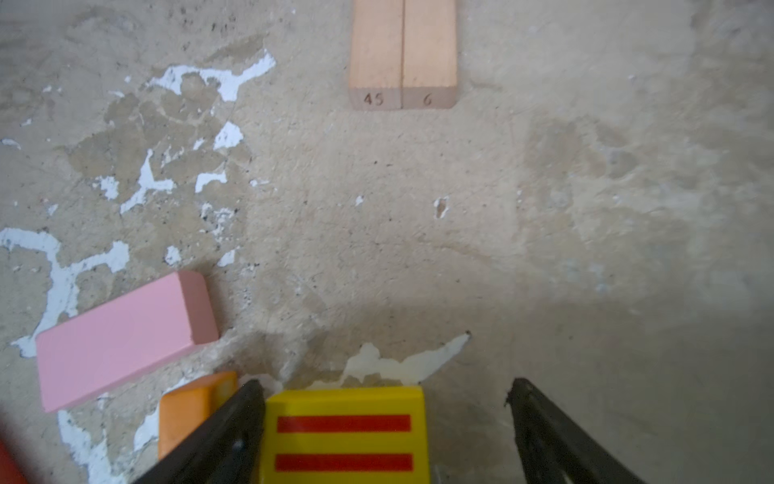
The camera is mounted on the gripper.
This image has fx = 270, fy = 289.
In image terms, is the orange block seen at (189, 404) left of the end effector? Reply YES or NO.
YES
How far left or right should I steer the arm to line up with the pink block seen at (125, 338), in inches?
3.9 in left
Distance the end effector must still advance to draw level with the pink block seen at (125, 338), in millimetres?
17 mm
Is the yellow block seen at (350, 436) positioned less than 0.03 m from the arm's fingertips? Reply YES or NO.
YES
